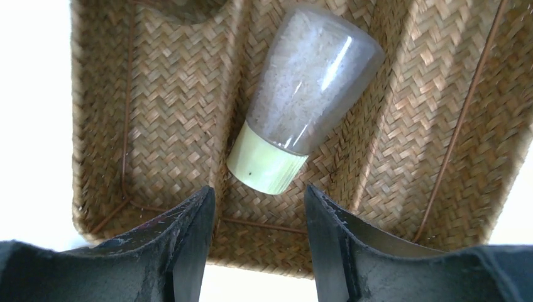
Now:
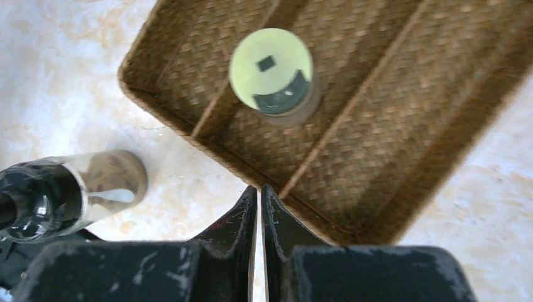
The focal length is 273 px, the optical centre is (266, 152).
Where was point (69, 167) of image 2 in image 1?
out of view
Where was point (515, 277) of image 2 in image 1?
out of view
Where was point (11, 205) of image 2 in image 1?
moved
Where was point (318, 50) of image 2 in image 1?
hidden
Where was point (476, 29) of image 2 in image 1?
out of view
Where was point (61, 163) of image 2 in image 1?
out of view
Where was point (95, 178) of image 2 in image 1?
out of view
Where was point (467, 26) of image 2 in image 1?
out of view
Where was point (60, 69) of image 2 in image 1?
out of view
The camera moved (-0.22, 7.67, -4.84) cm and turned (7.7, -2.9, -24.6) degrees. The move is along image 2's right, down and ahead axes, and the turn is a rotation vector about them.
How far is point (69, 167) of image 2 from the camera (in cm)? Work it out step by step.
In image 1: out of view, so can't triangulate
Depth by eye ≈ 20.8 cm
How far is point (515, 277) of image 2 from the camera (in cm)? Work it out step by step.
In image 1: out of view, so can't triangulate
Depth by eye ≈ 24.4 cm
